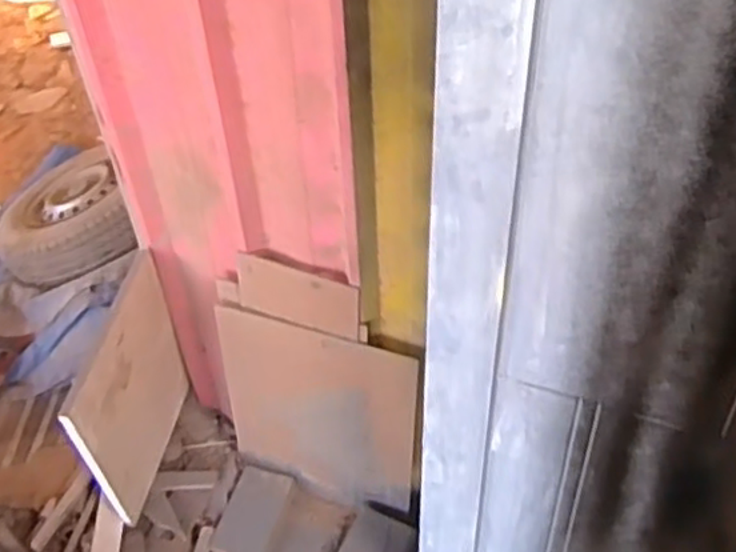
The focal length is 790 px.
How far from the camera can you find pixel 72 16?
4.378 feet

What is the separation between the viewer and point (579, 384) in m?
1.146

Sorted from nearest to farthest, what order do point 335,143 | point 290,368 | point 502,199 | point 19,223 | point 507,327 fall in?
point 502,199, point 507,327, point 335,143, point 290,368, point 19,223

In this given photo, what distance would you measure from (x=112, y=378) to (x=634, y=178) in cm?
113.2

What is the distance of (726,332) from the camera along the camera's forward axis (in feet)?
3.289

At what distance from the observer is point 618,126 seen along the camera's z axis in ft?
2.913

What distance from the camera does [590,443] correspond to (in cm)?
121.8

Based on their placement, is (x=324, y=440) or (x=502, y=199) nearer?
(x=502, y=199)

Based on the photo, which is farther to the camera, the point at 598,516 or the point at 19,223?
the point at 19,223

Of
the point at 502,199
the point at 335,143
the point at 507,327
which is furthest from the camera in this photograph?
the point at 335,143

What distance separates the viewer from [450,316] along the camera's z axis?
45.81 inches

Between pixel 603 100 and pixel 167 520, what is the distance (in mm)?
1509

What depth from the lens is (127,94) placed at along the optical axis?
1403 mm

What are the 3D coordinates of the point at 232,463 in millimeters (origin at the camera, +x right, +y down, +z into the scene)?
(-344, 476, 1993)

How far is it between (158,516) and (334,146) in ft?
3.629

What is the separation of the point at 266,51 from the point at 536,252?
542 millimetres

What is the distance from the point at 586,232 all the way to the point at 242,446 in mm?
1238

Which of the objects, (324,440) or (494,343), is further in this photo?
(324,440)

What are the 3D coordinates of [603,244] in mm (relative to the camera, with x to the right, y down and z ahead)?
(294, -39, 986)

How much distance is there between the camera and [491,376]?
1215mm

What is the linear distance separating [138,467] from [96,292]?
462 millimetres

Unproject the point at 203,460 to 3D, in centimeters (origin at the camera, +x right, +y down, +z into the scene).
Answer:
(-42.2, 47.3, 200.7)

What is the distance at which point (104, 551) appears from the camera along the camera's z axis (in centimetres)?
180.4
